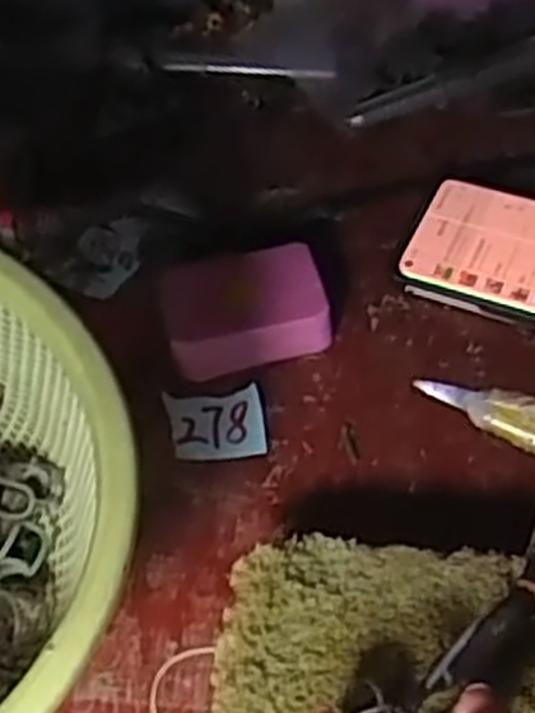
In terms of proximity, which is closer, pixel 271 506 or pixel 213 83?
pixel 271 506

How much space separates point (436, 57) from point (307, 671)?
0.370 metres

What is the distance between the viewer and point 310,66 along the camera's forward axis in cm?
56.4

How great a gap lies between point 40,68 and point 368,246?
0.207m

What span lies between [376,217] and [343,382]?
0.347 feet

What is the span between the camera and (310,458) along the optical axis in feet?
1.362

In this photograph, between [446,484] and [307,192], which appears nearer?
[446,484]

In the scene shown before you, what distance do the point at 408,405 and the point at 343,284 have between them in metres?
0.077

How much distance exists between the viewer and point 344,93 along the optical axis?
1.822 ft

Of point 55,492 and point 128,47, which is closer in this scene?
point 55,492

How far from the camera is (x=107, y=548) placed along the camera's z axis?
0.856 feet

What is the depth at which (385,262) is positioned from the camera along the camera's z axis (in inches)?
18.84

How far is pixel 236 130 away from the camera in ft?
1.789

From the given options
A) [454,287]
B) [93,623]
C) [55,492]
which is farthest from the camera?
[454,287]

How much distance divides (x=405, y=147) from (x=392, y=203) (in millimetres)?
43

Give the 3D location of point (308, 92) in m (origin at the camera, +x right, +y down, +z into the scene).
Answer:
(0.024, -0.148, 0.562)

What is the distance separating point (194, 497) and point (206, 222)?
0.153m

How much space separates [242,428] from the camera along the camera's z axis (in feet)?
1.402

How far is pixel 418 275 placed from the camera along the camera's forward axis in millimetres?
462

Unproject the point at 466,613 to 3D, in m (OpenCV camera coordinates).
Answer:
(0.067, 0.086, 0.322)

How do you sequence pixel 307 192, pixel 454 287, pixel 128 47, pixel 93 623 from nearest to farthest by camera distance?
pixel 93 623
pixel 454 287
pixel 307 192
pixel 128 47

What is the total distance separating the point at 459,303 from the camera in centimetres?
45.6

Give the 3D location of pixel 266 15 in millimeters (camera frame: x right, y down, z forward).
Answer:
(0, -205, 607)
